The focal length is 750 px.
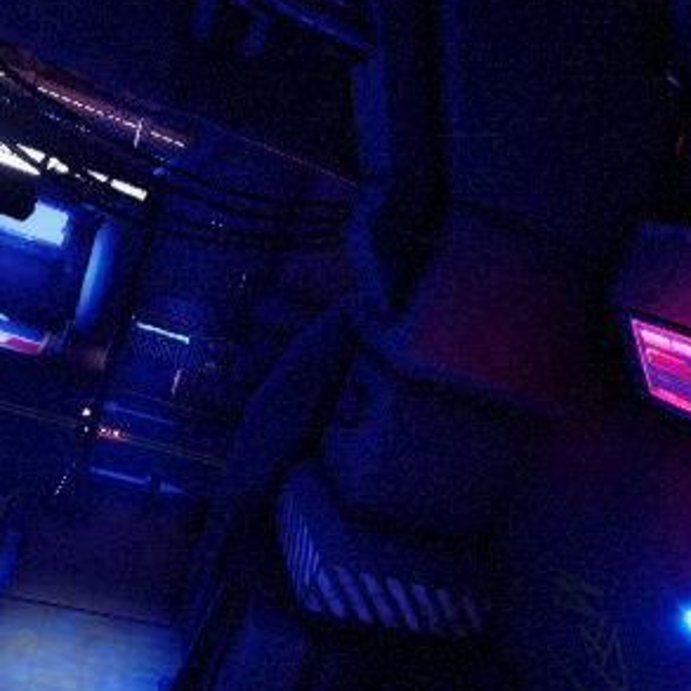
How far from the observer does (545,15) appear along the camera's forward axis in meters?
8.53

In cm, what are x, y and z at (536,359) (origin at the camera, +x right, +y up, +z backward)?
(235, -24, -939)

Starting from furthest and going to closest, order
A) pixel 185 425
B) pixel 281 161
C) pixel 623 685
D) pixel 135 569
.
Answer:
pixel 281 161 > pixel 185 425 > pixel 135 569 > pixel 623 685

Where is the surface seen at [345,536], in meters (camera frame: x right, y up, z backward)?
(0.00, -2.53, -9.55)

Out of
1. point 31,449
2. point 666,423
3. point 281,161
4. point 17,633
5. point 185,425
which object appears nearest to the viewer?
point 666,423

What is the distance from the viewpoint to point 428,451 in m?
9.79

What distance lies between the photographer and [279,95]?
12752 mm

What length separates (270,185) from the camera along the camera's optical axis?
31.1 metres

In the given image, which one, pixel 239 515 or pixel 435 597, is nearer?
pixel 435 597

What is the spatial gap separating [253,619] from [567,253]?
5.84 metres

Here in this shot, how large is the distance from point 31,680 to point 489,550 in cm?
723

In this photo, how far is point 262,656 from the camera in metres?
8.85

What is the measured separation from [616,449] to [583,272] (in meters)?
2.37

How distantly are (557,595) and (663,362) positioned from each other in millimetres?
3444

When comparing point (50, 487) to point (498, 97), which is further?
point (50, 487)

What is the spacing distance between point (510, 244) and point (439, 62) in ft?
6.93

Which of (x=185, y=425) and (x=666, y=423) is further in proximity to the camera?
(x=185, y=425)

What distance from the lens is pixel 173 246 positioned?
30685 mm

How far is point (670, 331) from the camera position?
27.1ft

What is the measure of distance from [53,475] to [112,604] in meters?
5.81

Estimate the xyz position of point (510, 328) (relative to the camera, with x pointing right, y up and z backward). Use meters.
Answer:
(1.98, 0.13, -9.22)

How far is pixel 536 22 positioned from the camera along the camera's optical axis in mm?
8519

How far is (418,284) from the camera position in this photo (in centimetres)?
919
